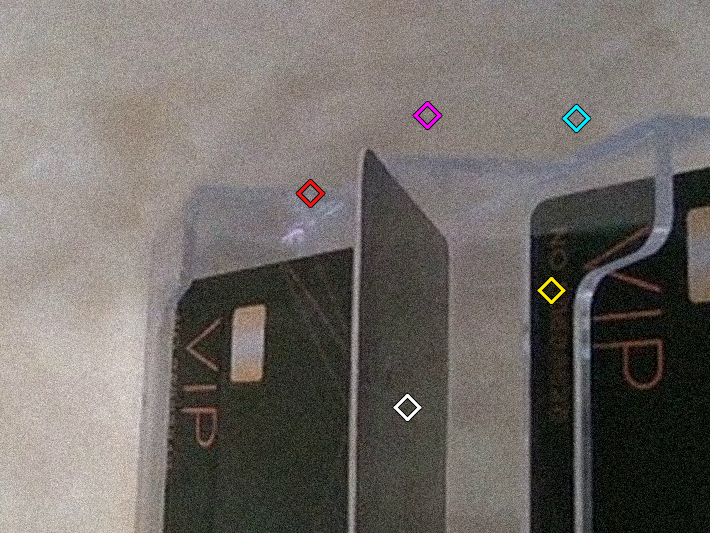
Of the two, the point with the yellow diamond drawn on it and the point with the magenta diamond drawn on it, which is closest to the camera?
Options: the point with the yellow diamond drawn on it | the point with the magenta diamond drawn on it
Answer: the point with the yellow diamond drawn on it
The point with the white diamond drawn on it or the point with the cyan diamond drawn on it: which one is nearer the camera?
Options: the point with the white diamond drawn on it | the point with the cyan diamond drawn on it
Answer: the point with the white diamond drawn on it
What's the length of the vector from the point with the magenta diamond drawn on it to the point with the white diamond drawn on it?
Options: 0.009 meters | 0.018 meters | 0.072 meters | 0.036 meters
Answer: 0.072 meters
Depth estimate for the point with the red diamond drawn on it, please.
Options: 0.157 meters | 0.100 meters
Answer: 0.157 meters
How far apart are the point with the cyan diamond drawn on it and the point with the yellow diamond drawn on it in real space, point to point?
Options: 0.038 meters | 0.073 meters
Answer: 0.073 meters
